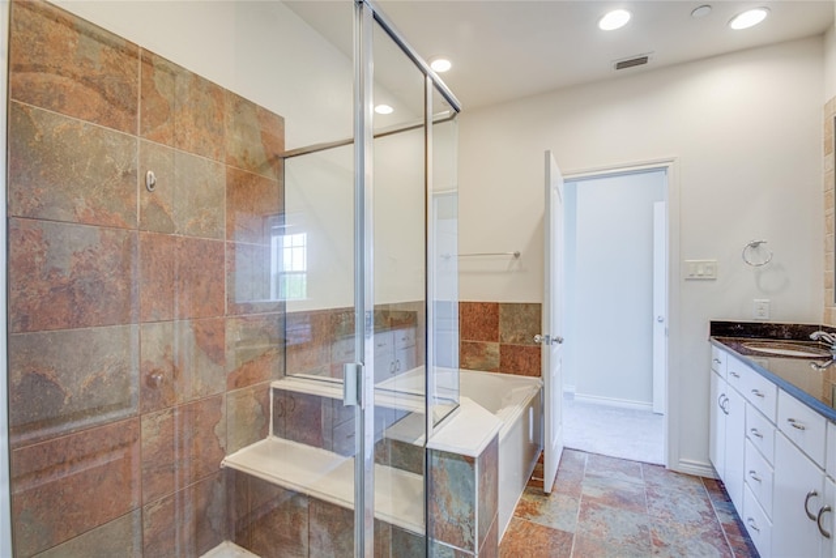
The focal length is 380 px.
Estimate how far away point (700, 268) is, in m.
2.443
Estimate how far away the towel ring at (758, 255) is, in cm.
233.8
